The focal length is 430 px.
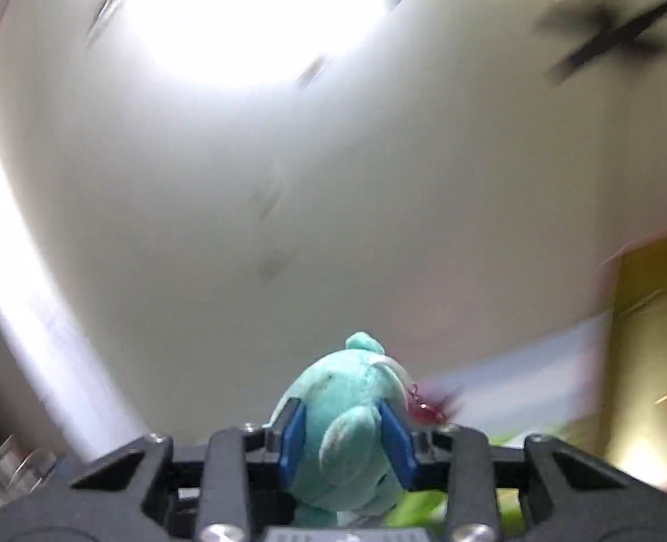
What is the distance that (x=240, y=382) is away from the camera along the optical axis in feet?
2.123

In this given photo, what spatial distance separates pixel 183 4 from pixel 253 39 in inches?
5.67

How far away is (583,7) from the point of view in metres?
0.314

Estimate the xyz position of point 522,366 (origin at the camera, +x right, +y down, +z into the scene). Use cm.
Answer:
(20.2, 9.9, 41.3)

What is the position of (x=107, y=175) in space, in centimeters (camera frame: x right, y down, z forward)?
(-38.1, -16.8, 63.5)

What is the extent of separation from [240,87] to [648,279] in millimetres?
513

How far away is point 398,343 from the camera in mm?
515

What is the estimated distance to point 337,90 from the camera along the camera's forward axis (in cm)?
44.9

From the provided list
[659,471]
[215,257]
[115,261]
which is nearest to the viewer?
[659,471]

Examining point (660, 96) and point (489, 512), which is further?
point (660, 96)

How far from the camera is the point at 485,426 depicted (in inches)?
13.69

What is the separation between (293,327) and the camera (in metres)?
0.571

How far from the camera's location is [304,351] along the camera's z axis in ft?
1.886

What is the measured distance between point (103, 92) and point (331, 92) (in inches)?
16.27

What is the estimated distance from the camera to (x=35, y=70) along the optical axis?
2.147 feet

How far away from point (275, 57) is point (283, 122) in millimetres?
83

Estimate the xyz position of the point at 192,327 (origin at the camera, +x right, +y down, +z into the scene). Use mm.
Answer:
(-227, 87, 653)

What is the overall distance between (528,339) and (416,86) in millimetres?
306

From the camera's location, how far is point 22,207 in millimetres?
790

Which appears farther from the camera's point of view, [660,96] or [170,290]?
[170,290]

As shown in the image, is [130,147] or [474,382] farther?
[130,147]

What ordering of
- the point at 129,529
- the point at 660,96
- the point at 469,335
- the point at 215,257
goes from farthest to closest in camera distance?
1. the point at 215,257
2. the point at 469,335
3. the point at 660,96
4. the point at 129,529

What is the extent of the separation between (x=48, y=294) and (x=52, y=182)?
295mm
